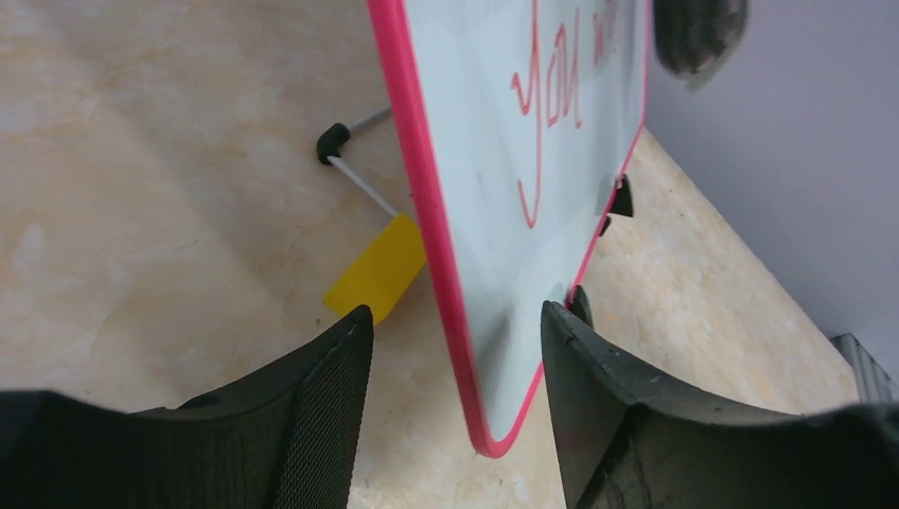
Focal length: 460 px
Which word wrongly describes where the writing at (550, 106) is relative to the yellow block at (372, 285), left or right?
left

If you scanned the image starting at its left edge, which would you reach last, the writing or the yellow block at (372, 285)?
the writing

